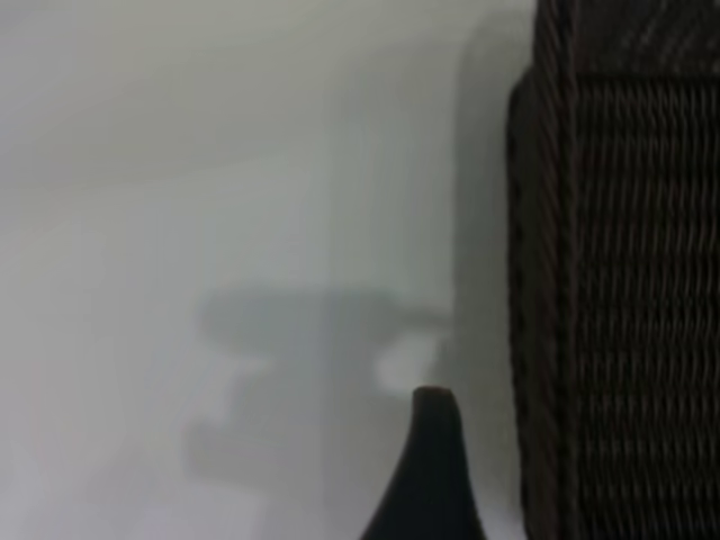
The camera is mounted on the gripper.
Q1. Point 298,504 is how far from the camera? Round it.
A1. It's roughly 34 cm from the lens.

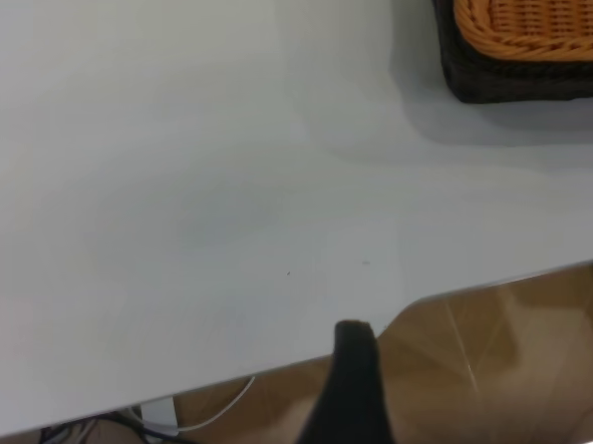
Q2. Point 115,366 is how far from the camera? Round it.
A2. It's roughly 44 cm from the lens.

